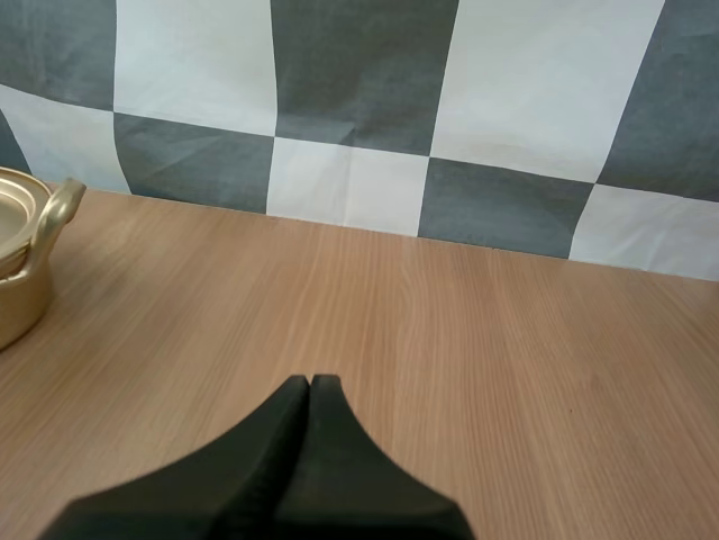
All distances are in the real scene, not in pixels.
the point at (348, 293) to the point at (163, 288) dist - 14.5 centimeters
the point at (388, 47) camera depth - 37.7 centimeters
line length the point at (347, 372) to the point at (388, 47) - 27.8 centimeters
